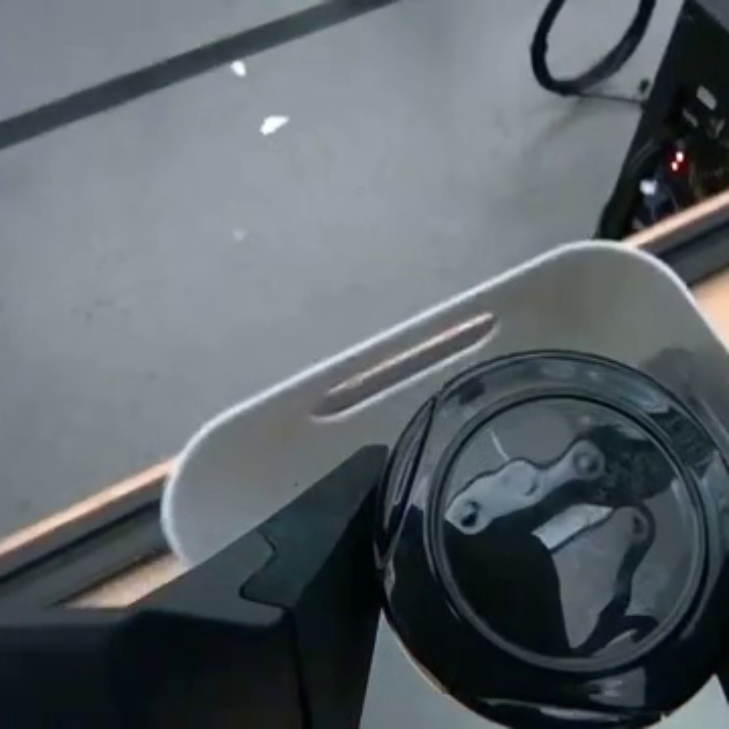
[request] The gripper tips — how far from the glossy black lid @ x=555, y=539 (inches)? Reply in plain English.
[reply] It's 1.7 in.
